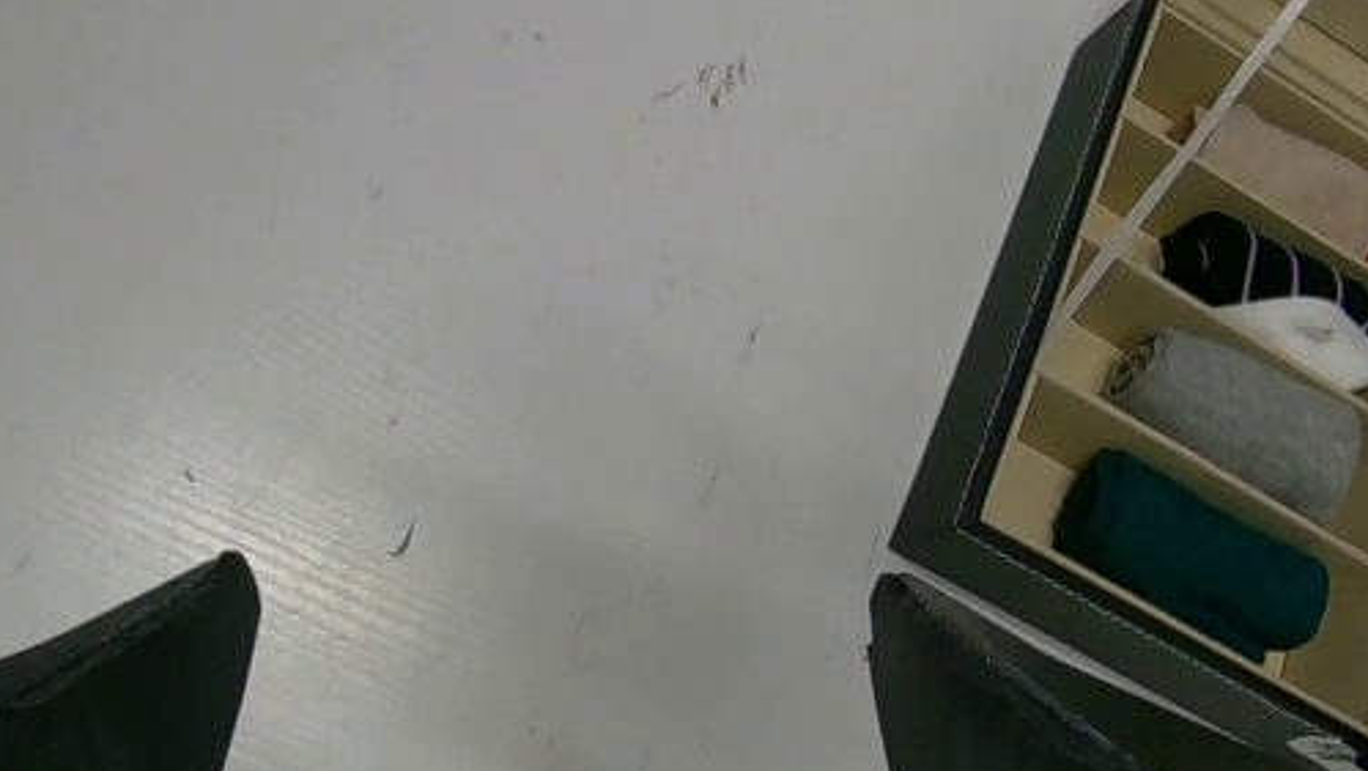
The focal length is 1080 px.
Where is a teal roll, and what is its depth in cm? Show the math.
Pixel: (1133, 525)
Opposite edges: (1069, 489), (1318, 629)
Apparent size = √((1318 − 1069)² + (629 − 489)²) = 286 px
Real size ≈ 9.5 cm
Distance = focal length × real size ÷ apparent size = 1080 × 9.5 ÷ 286 = 35.9 cm
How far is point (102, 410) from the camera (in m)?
0.328
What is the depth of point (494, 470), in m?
0.353
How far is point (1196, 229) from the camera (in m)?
0.411
